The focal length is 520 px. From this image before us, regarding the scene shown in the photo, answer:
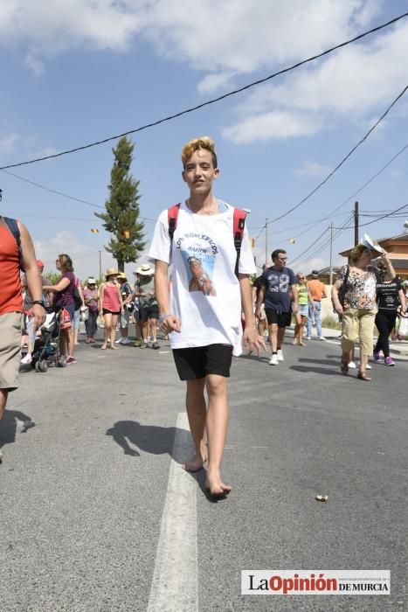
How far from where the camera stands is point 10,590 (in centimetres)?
188

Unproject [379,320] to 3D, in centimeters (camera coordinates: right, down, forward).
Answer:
(327, 27, 971)

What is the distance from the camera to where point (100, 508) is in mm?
2617

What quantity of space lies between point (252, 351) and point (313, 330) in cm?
1684

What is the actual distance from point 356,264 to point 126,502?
5893mm

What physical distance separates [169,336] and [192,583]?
1.42 meters

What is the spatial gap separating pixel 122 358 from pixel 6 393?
624cm

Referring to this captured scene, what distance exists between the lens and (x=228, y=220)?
306cm

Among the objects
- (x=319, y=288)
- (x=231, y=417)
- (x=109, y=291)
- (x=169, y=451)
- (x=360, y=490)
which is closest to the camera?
(x=360, y=490)

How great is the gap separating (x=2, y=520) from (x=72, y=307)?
21.4 feet

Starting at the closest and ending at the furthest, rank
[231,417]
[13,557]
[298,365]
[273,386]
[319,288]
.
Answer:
1. [13,557]
2. [231,417]
3. [273,386]
4. [298,365]
5. [319,288]

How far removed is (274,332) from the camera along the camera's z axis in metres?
9.20

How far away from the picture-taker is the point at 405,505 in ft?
9.04

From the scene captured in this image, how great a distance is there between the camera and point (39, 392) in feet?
20.2

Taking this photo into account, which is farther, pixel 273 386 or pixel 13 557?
pixel 273 386

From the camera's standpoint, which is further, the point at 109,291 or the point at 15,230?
the point at 109,291

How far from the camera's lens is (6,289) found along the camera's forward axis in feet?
11.7

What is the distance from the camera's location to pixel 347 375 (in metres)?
7.91

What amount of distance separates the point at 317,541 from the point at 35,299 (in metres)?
2.52

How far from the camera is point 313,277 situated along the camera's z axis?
50.6ft

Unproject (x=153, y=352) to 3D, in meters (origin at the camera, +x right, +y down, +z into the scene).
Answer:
(-1.07, 0.98, 10.98)

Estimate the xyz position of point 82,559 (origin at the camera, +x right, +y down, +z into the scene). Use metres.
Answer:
(-0.49, 1.02, 2.10)
